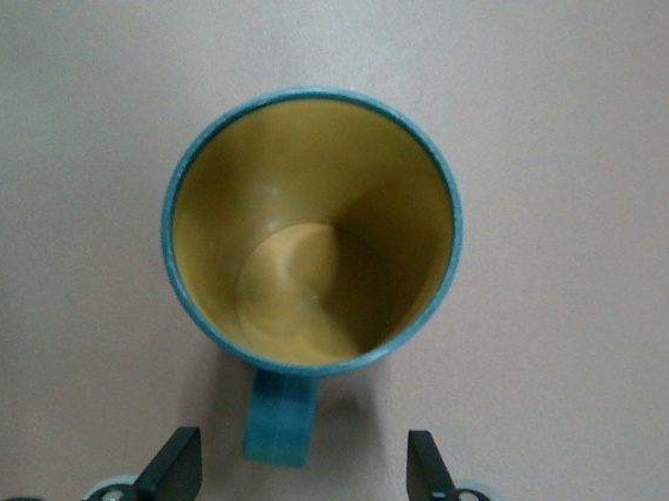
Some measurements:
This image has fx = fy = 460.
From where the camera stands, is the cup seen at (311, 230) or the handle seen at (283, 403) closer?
the handle

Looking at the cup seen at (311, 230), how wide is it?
7.5 centimeters

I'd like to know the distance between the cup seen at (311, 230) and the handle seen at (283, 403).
11.3 centimeters

